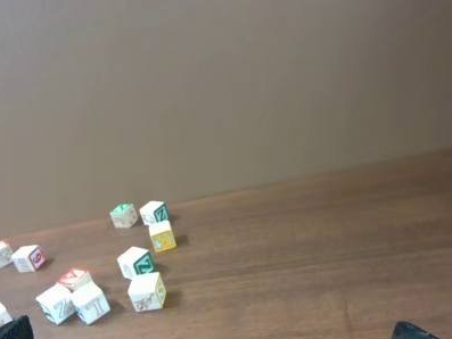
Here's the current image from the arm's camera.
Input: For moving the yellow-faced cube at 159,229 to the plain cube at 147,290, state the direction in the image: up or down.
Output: down
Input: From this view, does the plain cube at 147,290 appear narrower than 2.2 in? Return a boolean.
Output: True
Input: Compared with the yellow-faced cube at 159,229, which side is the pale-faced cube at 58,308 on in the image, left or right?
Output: left
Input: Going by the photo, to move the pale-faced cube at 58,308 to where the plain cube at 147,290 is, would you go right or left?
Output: right
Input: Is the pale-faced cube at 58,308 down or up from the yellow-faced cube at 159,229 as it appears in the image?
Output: down
